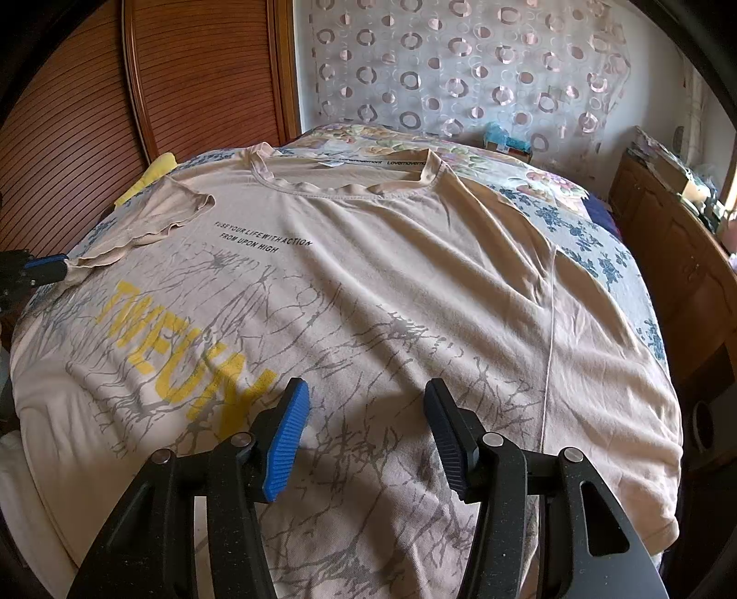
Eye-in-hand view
[INFO] the spot at (198, 275)/the spot at (359, 359) farther from lens: The spot at (198, 275)
[INFO] the spot at (489, 239) depth: 190 millimeters
[INFO] range offset the spot at (165, 108) behind the spot at (596, 398): 451 millimeters
[INFO] greater camera distance (the spot at (517, 103), the spot at (470, 360)): The spot at (517, 103)
